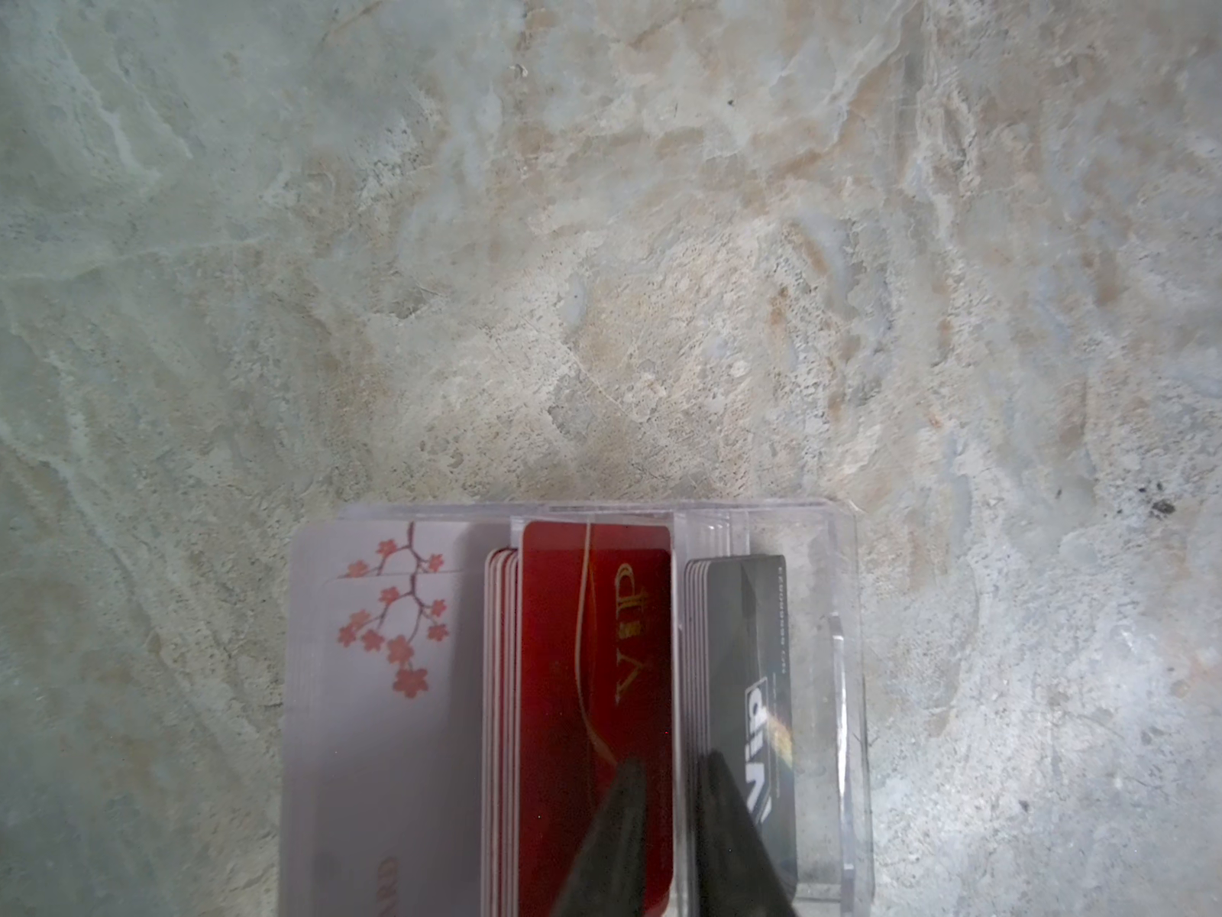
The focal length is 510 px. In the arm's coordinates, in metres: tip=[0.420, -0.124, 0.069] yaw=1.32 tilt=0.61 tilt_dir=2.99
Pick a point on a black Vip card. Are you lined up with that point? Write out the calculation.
Black Vip card: pixel (749, 701)
Where the gripper would land if it went straight down: (669, 761)
Error right in the picture ≈ 0.018 m
Error up in the picture ≈ 0.008 m
Picture right, in the arm's axes = (cos(yaw), sin(yaw)) = (cos(1.32), sin(1.32)) = (0.248, 0.969)
Picture up, in the arm's axes = (-sin(yaw), cos(yaw)) = (-0.969, 0.248)
Move = error right × picture right + error up × picture up = 0.018 × (0.248, 0.969) + 0.008 × (-0.969, 0.248) = (-0.003, 0.019) m
New position = tip + move = (0.420, -0.124) + (-0.003, 0.019) = (0.417, -0.105) m
Distance to move = √((-0.003)² + 0.019²) = 0.019 m
Lined up (within 0.02 m)? 0.019 < 0.02, so yes
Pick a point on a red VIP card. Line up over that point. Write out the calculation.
Red VIP card: pixel (596, 571)
Where the gripper would land if it went straight down: (669, 761)
Error right in the picture ≈ -0.014 m
Error up in the picture ≈ 0.037 m
Picture right, in the arm's axes = (cos(yaw), sin(yaw)) = (cos(1.32), sin(1.32)) = (0.248, 0.969)
Picture up, in the arm's axes = (-sin(yaw), cos(yaw)) = (-0.969, 0.248)
Move = error right × picture right + error up × picture up = -0.014 × (0.248, 0.969) + 0.037 × (-0.969, 0.248) = (-0.039, -0.004) m
New position = tip + move = (0.420, -0.124) + (-0.039, -0.004) = (0.381, -0.128) m
Distance to move = √((-0.039)² + (-0.004)²) = 0.039 m
Lined up already (within 0.02 m)? 0.039 ≥ 0.02, so no
